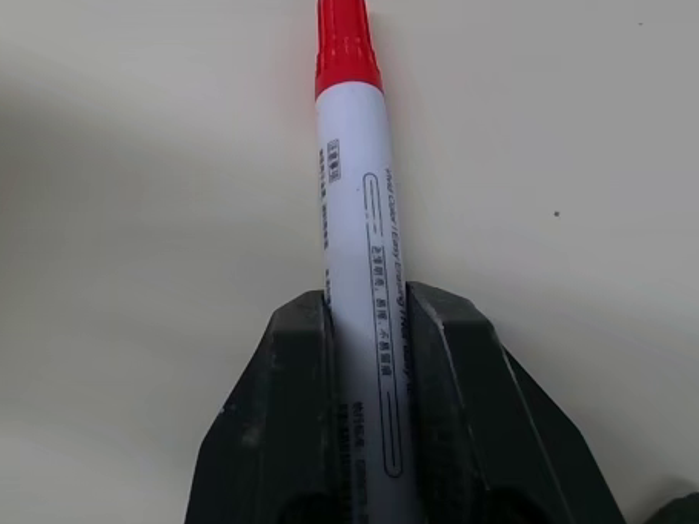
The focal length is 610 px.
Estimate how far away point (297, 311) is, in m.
0.09
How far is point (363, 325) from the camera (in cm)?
8.9
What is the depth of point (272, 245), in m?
0.11
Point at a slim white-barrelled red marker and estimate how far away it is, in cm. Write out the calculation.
Pixel: (364, 320)
Endpoints: (326, 297), (404, 292)
Apparent size = sqrt((404 - 326)**2 + (297 - 292)**2) = 78 px
True size ~ 1.2 cm
Depth = focal length * true size / apparent size = 610 * 1.2 / 78 = 9.4 cm
